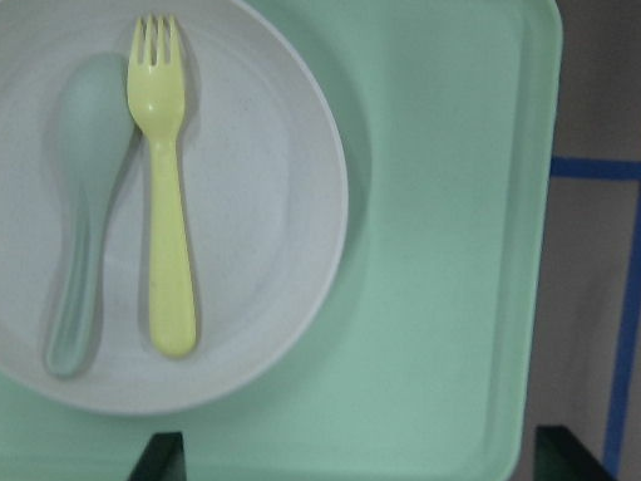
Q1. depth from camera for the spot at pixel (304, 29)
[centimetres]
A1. 26.7 centimetres

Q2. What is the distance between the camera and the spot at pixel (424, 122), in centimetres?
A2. 27.7 centimetres

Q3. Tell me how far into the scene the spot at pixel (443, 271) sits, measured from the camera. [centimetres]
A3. 28.9 centimetres

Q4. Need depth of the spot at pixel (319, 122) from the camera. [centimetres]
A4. 25.5 centimetres

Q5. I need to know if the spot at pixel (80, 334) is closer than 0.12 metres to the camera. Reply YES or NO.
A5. NO

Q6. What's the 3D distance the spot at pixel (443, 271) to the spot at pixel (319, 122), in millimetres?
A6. 97 millimetres

